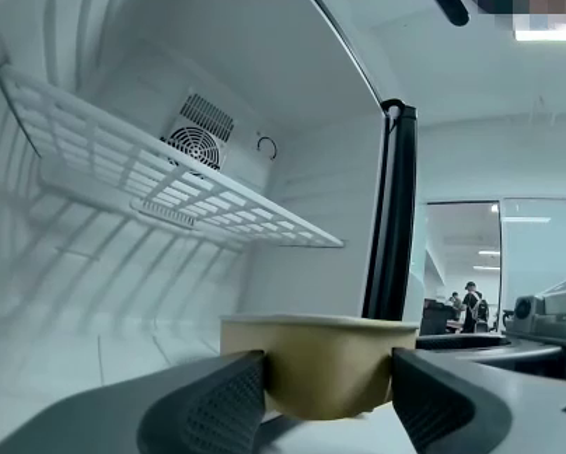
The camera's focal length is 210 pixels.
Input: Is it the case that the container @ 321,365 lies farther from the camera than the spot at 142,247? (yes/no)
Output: No
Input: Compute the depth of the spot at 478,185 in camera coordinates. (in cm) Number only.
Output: 183.2
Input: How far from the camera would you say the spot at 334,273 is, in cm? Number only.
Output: 27.9
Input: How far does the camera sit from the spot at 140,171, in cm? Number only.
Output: 17.2
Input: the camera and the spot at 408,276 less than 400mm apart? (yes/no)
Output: Yes
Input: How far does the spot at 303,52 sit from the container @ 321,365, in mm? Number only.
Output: 348
